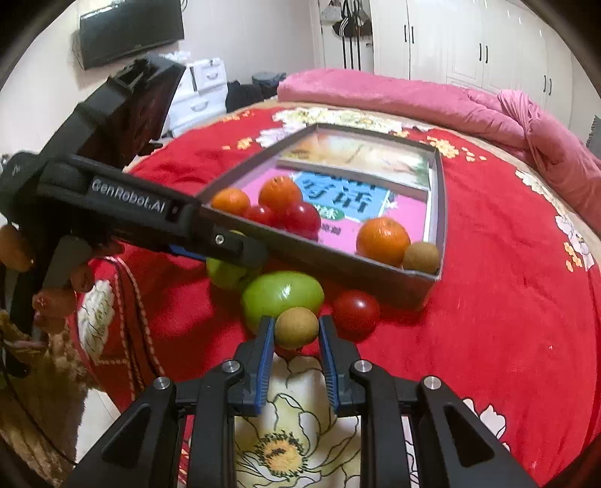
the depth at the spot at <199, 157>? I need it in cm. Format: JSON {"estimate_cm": 35.6}
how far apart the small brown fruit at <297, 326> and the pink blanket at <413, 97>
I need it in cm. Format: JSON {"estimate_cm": 76.9}
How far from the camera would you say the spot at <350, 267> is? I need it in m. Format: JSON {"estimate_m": 0.148}
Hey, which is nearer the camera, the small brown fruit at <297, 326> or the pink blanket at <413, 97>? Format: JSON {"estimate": "small brown fruit"}
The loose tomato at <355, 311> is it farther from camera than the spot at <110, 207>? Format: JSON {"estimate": true}
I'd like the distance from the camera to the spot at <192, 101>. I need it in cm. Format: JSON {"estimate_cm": 108.9}
